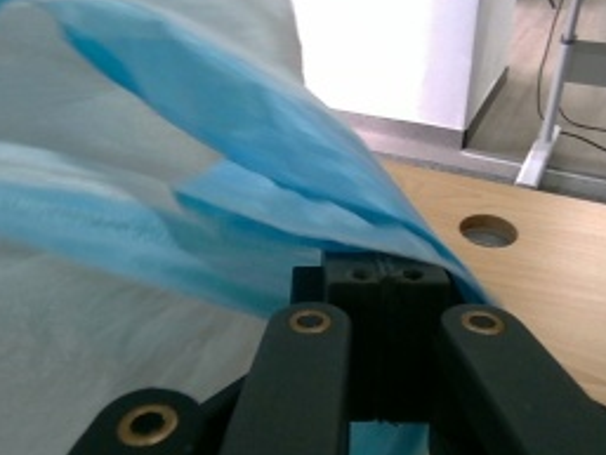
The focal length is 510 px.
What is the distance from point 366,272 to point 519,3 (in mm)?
4097

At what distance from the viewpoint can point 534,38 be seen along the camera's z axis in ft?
9.310

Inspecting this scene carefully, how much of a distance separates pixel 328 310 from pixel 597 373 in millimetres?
310

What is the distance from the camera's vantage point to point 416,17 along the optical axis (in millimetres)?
1686

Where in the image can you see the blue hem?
[293,163]

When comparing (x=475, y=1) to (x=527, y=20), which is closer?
(x=475, y=1)

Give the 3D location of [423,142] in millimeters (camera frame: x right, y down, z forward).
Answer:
(452, -319, 1897)

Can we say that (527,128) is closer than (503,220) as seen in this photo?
No

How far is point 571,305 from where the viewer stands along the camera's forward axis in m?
0.363

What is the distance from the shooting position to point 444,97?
1794 millimetres

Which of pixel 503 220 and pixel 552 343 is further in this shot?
pixel 503 220

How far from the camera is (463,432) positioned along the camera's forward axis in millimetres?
66

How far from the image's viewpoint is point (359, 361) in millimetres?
81

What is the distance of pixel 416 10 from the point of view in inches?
65.87

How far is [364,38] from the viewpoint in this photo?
180.3 centimetres

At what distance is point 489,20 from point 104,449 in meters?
1.983

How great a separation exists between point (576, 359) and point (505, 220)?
6.18 inches

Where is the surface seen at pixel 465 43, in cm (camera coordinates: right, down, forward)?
(54.2, -61.2, 166.4)
